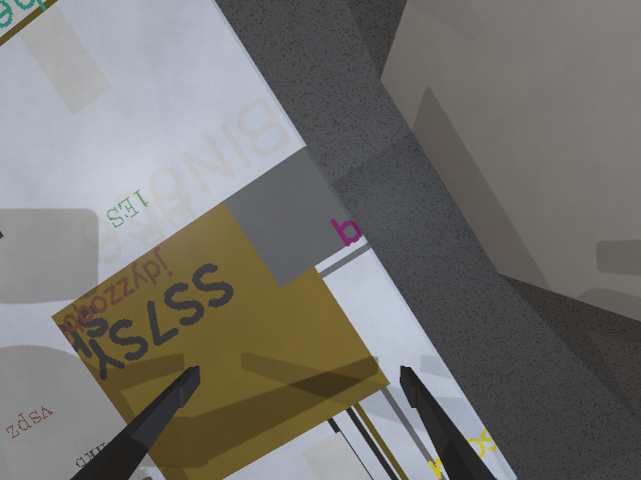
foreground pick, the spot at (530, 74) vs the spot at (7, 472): The spot at (7, 472).
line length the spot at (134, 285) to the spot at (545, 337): 120 cm.
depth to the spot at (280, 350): 15 cm.
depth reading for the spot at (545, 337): 92 cm.
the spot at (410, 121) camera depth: 86 cm.
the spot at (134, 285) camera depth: 15 cm.
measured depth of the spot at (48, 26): 14 cm.
